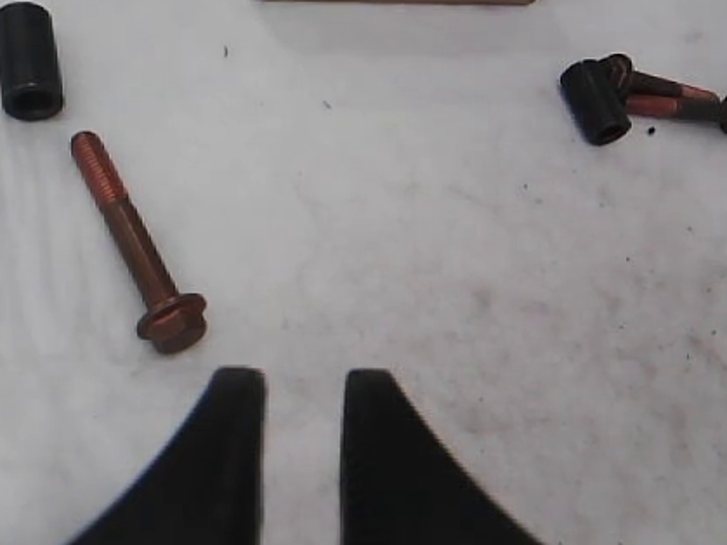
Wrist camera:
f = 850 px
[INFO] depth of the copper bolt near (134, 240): 241 millimetres.
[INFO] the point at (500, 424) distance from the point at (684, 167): 178 millimetres.
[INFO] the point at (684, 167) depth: 395 millimetres.
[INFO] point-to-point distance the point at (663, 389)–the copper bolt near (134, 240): 196 millimetres.
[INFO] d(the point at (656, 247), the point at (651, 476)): 100 millimetres.
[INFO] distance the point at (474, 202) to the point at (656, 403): 94 millimetres.
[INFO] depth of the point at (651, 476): 299 millimetres.
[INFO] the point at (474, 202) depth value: 324 millimetres.
